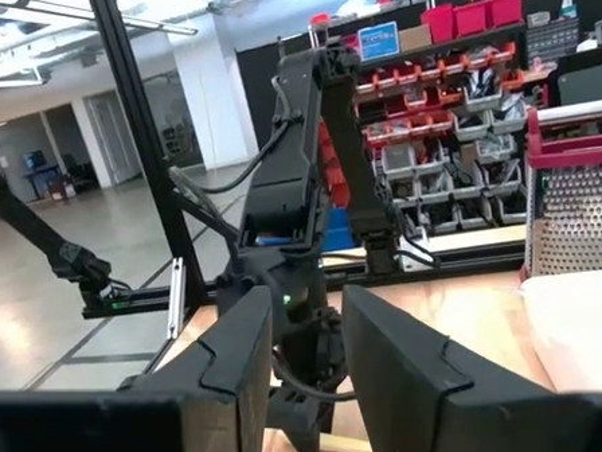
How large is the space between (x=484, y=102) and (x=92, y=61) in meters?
4.293

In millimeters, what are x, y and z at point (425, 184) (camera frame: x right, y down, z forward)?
(686, -229, 2507)

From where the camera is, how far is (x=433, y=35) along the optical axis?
7.340 feet

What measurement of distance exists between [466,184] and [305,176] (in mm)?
2226

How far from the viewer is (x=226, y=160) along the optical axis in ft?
17.501

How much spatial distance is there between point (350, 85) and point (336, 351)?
32.9 cm

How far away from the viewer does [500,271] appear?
0.740m

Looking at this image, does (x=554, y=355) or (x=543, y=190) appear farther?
(x=543, y=190)

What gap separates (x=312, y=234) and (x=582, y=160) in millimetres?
374

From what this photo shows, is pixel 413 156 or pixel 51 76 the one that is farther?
pixel 51 76

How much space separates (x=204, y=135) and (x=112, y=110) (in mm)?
1105

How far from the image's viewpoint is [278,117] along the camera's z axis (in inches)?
18.86

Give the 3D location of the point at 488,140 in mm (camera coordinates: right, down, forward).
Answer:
(942, -433, 2299)

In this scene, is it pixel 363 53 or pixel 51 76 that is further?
pixel 51 76

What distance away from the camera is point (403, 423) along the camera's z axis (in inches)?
2.80

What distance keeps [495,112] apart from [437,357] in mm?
2452

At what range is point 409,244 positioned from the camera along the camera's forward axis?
83.0 cm

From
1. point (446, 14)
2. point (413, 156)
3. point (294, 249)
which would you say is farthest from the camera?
point (413, 156)

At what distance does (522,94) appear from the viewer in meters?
2.256

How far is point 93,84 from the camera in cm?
478.5

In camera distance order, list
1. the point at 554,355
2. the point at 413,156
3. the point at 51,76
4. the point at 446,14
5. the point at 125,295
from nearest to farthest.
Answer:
the point at 554,355
the point at 125,295
the point at 446,14
the point at 413,156
the point at 51,76

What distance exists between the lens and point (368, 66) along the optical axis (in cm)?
231.8

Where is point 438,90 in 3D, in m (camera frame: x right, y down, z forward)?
(0.705, -0.699, 2.329)
